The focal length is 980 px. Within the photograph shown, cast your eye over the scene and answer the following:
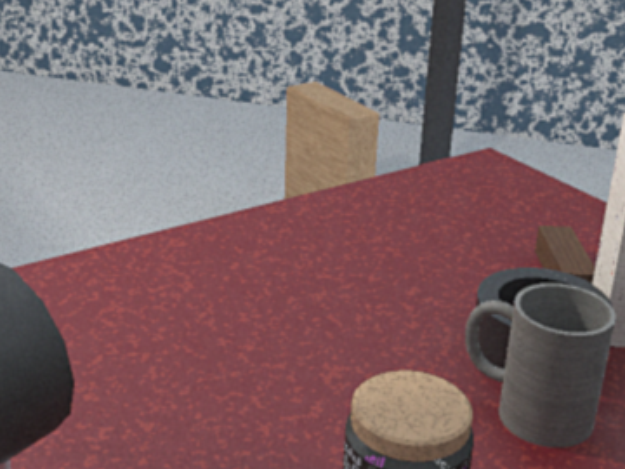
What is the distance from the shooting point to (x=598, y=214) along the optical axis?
1068mm

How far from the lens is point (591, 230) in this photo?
1033mm

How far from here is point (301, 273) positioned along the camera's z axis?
0.93 meters

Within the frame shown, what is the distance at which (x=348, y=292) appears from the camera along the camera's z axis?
899mm

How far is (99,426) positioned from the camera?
716mm

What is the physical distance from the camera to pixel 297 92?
278.3 cm
